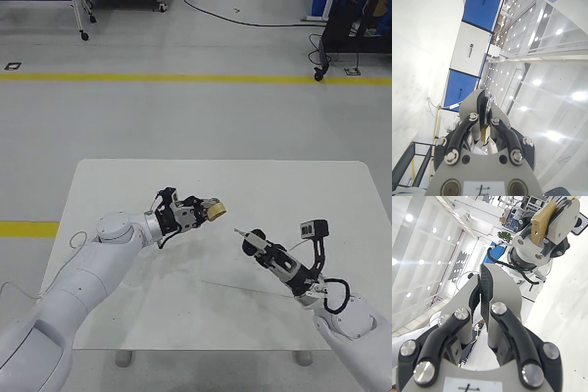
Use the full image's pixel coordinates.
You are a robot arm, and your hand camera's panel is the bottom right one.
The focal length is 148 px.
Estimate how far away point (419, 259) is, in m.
5.074
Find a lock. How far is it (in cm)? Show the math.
Position in the image: (542, 222)
Opposite edges: (532, 241), (547, 203)
Apparent size = sqrt((547 - 532)**2 + (241 - 203)**2) = 41 px
Physical size ~ 4.7 cm
Depth = focal length * physical size / apparent size = 148 * 4.7 / 41 = 17.0 cm
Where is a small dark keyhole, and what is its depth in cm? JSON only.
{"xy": [535, 232], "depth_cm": 18.0}
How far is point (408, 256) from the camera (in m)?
4.620
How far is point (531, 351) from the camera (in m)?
0.066
